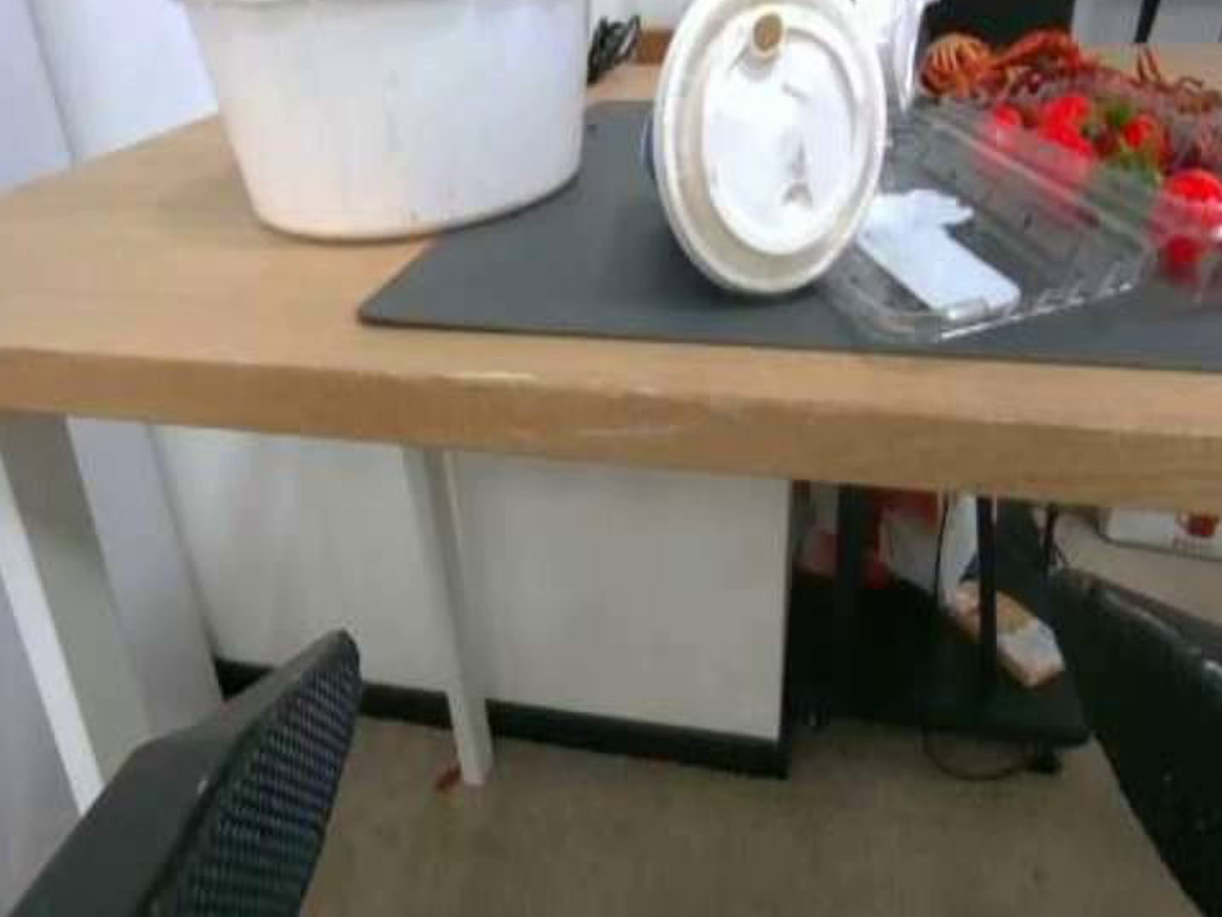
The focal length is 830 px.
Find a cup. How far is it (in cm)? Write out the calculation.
Pixel: (773, 120)
Edges: (652, 126), (886, 126)
Size in pixels = 886 - 652 = 234 px
Real size ≈ 8.8 cm
Depth = focal length · real size / size in pixels = 830 · 8.8 / 234 = 31.2 cm
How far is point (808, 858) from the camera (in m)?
1.078
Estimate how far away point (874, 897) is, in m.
1.033
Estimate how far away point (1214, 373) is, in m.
0.264
